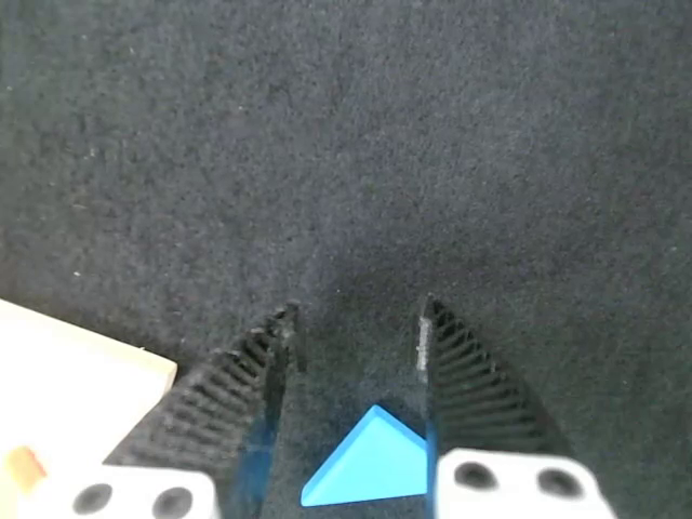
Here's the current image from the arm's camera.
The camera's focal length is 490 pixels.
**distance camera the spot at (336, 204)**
12.9 centimetres

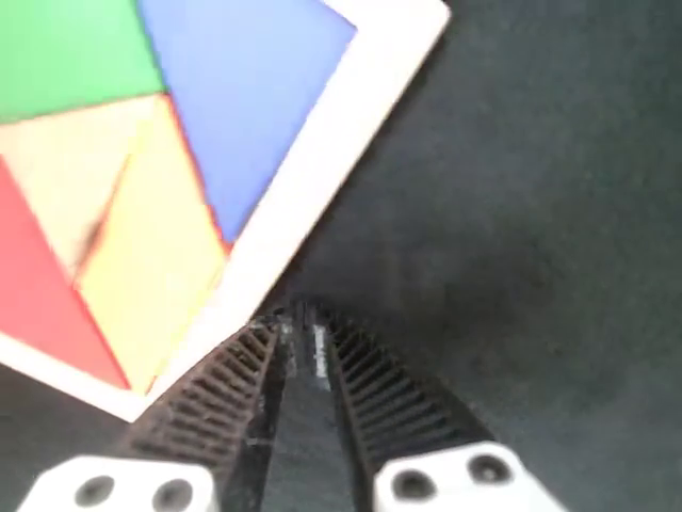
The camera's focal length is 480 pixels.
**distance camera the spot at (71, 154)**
9.9 centimetres

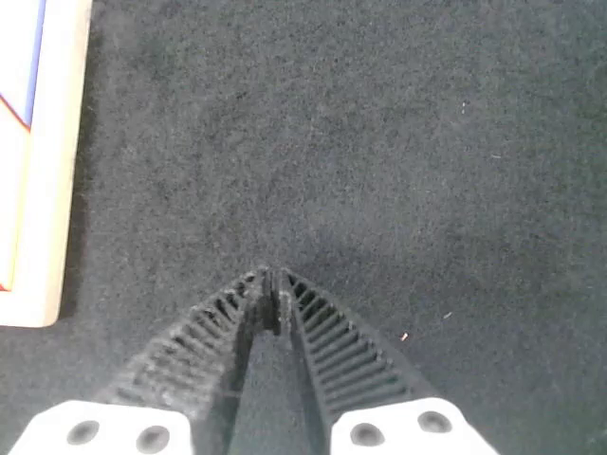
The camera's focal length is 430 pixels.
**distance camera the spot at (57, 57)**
14.3 centimetres

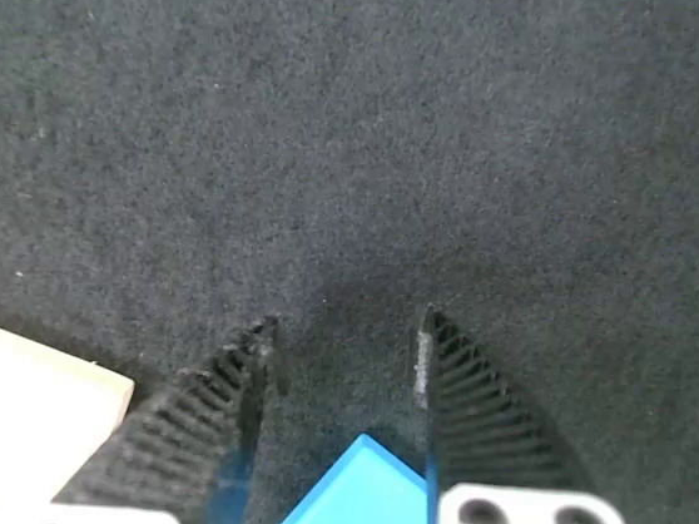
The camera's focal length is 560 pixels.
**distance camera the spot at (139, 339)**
13.5 centimetres

